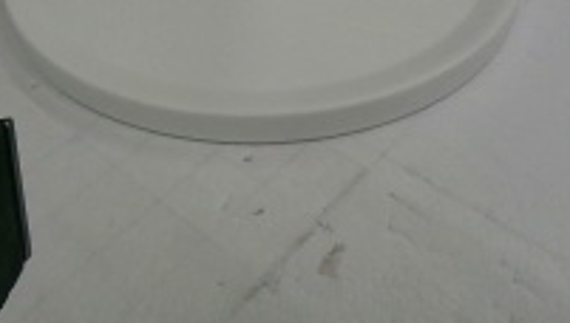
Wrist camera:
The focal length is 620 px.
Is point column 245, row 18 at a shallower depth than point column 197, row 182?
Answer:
Nope.
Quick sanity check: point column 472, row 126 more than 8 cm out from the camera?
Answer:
Yep.
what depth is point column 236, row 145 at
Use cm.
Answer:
18.7 cm.
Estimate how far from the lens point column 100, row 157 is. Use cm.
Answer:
18.4 cm.
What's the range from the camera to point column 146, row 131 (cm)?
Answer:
19.1 cm.
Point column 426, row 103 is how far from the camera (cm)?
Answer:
19.7 cm.
